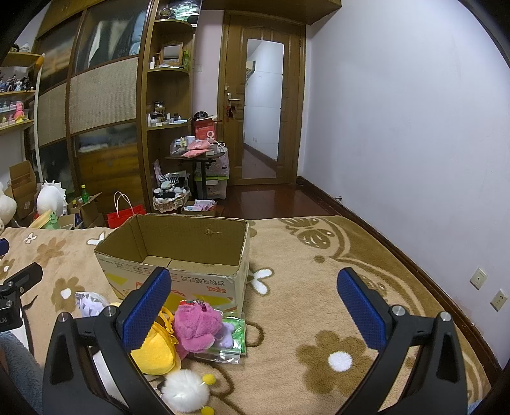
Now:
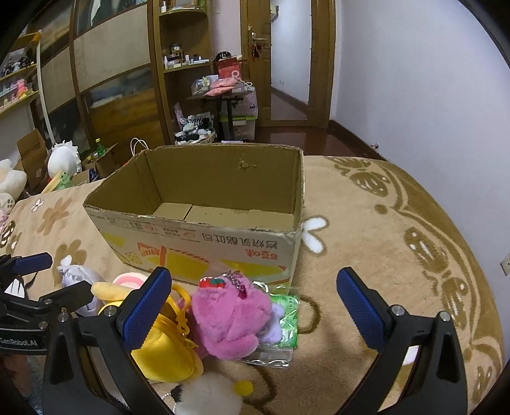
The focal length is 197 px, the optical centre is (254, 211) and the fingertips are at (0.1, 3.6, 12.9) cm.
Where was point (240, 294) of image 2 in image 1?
[202, 309]
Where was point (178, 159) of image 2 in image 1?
[162, 224]
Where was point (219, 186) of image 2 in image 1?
[192, 246]
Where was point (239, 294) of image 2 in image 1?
[202, 309]
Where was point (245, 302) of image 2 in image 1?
[205, 313]
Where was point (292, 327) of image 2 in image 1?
[240, 339]
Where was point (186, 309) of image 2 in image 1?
[172, 320]
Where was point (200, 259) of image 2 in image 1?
[179, 294]
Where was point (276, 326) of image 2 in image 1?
[229, 336]
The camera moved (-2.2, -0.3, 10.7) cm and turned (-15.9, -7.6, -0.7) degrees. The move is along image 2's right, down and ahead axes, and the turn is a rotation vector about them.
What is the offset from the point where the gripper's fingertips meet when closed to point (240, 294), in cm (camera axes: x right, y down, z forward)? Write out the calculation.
Same point in image 1: (202, 309)
Lens distortion: too large to triangulate
Depth by eye ≈ 11.7 cm
Right of the camera ≈ -0.9 cm
Down from the camera ≈ 5.3 cm
Offset = (right, down, depth) - fingertips = (-0.9, 5.3, 11.7) - (0.1, 3.6, 12.9) = (-1.0, 1.7, -1.2) cm
Is that point where the fingertips would close? maybe
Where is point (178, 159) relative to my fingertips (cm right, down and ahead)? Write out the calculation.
Same point in image 1: (162, 224)
Lens distortion: too large to triangulate
Depth by eye ≈ 26.7 cm
Right of the camera ≈ -11.2 cm
Down from the camera ≈ -7.7 cm
Offset = (right, down, depth) - fingertips = (-11.2, -7.7, 26.7) - (0.1, 3.6, 12.9) = (-11.3, -11.3, 13.8) cm
Is that point where the fingertips would close? no
